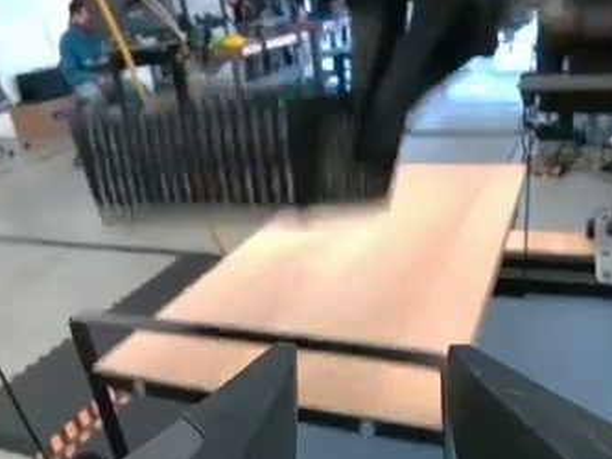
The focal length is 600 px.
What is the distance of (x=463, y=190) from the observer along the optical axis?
1.768 ft

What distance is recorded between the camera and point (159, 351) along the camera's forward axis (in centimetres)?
33.2

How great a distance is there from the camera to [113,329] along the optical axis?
0.328 meters

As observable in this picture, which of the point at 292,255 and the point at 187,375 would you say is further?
the point at 292,255

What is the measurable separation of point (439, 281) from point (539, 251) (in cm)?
38.8

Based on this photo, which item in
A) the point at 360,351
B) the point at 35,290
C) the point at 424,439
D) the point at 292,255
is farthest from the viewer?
the point at 35,290

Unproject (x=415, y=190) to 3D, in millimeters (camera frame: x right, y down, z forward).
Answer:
(101, -35, 556)

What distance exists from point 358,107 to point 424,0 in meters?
0.053

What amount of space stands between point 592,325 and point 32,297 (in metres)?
2.923

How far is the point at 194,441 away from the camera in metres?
0.069

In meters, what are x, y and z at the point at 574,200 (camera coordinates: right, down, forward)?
(1.520, -0.166, 3.378)

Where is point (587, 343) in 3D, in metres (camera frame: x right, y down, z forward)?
(0.264, 0.107, 0.550)

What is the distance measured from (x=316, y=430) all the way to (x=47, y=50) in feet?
18.713

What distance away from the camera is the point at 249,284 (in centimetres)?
40.5

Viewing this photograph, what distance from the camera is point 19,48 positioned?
535.2 cm

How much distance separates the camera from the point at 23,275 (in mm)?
3254

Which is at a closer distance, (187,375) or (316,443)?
(187,375)

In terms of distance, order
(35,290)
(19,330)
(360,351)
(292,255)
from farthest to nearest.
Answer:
(35,290)
(19,330)
(292,255)
(360,351)

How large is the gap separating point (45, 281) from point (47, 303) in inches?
12.53

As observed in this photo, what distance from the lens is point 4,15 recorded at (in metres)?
5.257

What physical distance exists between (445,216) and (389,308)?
15.8cm

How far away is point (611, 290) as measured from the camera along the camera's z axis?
618 mm

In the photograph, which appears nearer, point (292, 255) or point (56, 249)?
point (292, 255)
